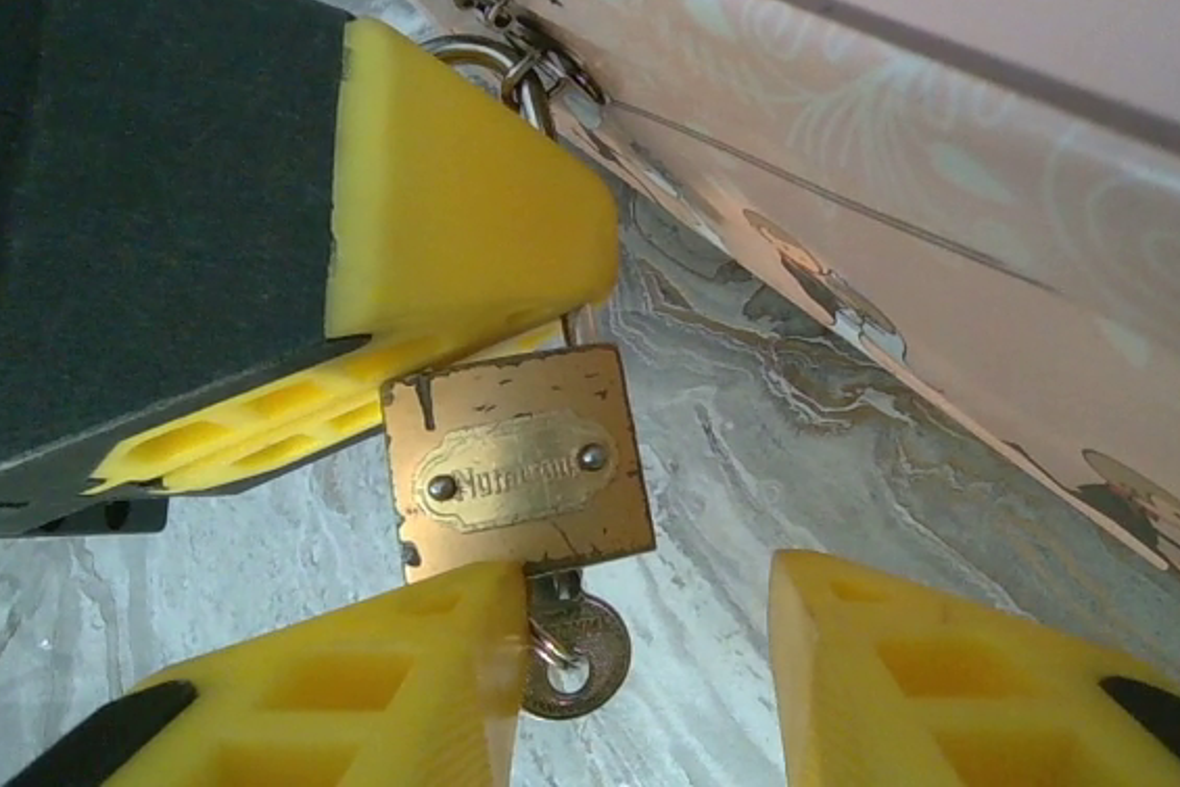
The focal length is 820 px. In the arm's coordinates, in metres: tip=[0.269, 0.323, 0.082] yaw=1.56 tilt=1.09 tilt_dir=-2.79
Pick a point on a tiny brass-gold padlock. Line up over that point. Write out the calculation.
Tiny brass-gold padlock: at (521, 485)
Where the gripper would land: (646, 595)
Offset right in the picture ≈ -0.008 m
Offset up in the picture ≈ 0.011 m
Picture right, in the arm's axes = (cos(yaw), sin(yaw)) = (cos(1.56), sin(1.56)) = (0.011, 1.000)
Picture up, in the arm's axes = (-sin(yaw), cos(yaw)) = (-1.000, 0.011)
Move = offset right · picture right + offset up · picture up = -0.008 · (0.011, 1.000) + 0.011 · (-1.000, 0.011) = (-0.011, -0.008) m
Target = tip + move = (0.269, 0.323) + (-0.011, -0.008) = (0.258, 0.315) m
Distance to move = √((-0.011)² + (-0.008)²) = 0.014 m
Lined up already (within 0.02 m)? 0.014 < 0.02, so yes
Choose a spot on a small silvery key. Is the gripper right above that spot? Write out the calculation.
Small silvery key: at (573, 660)
Where the gripper would land: (646, 595)
Offset right in the picture ≈ -0.008 m
Offset up in the picture ≈ -0.006 m
Picture right, in the arm's axes = (cos(yaw), sin(yaw)) = (cos(1.56), sin(1.56)) = (0.011, 1.000)
Picture up, in the arm's axes = (-sin(yaw), cos(yaw)) = (-1.000, 0.011)
Move = offset right · picture right + offset up · picture up = -0.008 · (0.011, 1.000) + (-0.006) · (-1.000, 0.011) = (0.006, -0.008) m
Target = tip + move = (0.269, 0.323) + (0.006, -0.008) = (0.275, 0.315) m
Distance to move = √(0.006² + (-0.008)²) = 0.010 m
Lined up (within 0.02 m)? 0.010 < 0.02, so yes
